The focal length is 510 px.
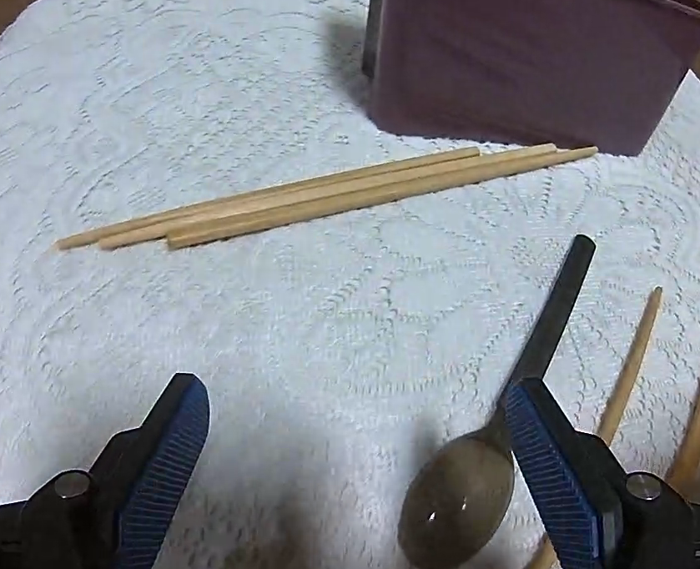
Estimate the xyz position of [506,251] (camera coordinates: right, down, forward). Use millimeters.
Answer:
(70, -14, 222)

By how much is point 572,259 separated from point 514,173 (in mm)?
60

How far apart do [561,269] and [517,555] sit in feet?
0.412

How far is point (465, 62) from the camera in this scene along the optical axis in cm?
22.6

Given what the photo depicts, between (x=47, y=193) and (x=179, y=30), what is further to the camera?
(x=179, y=30)

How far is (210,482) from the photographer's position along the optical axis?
0.152 meters

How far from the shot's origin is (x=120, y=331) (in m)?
0.178

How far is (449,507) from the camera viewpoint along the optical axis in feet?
0.505

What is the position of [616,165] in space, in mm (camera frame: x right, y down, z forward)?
(161, -69, 274)

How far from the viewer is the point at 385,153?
252 millimetres

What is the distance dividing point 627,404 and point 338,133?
0.188 m

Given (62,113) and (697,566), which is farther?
(62,113)

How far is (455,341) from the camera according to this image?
19.3 centimetres

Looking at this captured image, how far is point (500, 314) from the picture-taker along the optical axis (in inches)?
7.95

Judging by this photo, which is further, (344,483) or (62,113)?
(62,113)

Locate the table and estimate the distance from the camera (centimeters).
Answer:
(37, 147), 22.7 centimeters

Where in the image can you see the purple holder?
(529, 55)

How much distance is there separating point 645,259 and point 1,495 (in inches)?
11.71

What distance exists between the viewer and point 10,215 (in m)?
0.201

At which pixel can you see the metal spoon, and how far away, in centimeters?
(458,518), 15.2 centimeters
